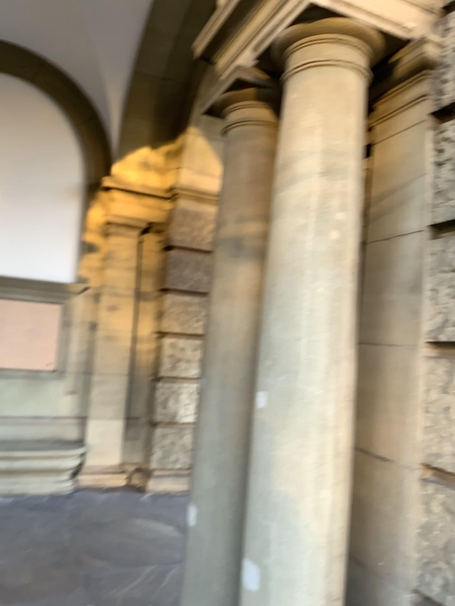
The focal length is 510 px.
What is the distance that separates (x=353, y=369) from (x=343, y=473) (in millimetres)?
406

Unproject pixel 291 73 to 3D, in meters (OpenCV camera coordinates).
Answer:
(0.28, -0.97, 2.20)

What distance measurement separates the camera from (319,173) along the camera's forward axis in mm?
2059

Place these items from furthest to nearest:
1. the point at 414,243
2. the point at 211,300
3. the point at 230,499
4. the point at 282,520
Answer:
the point at 211,300, the point at 230,499, the point at 414,243, the point at 282,520

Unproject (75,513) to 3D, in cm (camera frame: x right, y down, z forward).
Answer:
(-140, 203, 475)

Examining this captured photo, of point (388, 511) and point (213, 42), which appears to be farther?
point (213, 42)

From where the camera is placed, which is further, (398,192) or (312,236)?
(398,192)

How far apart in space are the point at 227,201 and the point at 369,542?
1.81m

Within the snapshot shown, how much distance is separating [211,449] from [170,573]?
5.44ft

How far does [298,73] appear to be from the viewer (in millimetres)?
2178

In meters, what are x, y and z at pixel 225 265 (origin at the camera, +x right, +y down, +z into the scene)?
(-0.01, -0.17, 2.71)

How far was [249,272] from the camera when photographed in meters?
2.64

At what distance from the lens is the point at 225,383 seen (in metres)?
2.61

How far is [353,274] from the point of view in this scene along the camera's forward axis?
208 cm

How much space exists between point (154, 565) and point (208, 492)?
5.34 ft

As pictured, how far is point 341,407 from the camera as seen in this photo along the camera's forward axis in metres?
1.98

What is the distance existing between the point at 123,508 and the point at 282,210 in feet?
12.8

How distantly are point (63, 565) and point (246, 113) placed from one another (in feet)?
10.9

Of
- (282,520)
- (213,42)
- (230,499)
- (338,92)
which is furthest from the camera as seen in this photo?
(213,42)

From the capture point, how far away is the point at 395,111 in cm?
246

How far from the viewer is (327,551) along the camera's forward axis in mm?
1920

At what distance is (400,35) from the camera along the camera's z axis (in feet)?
7.07

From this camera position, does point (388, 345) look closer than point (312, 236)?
No
